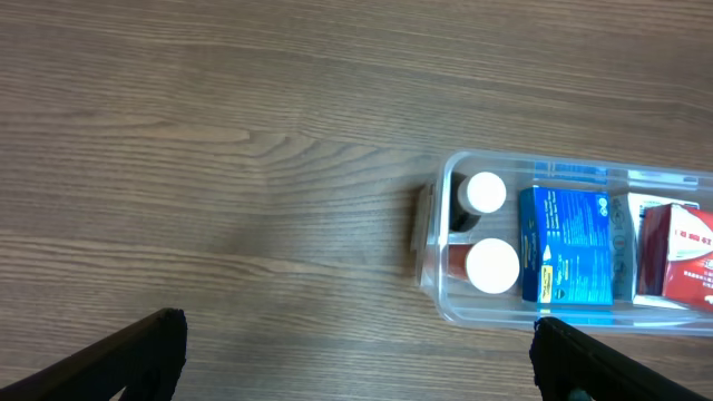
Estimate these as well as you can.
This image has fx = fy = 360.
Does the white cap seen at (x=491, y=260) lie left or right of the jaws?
Right.
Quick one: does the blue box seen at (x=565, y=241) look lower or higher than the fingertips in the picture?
Higher.
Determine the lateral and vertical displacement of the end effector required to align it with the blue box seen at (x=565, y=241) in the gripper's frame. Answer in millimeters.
200 mm right, 115 mm down.
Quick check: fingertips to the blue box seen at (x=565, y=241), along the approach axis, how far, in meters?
About 0.224 m.
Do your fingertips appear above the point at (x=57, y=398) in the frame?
Yes.
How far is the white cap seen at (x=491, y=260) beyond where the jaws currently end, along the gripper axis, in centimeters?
About 11.9 cm.
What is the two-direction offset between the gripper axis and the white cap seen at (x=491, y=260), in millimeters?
85 mm right, 62 mm down.
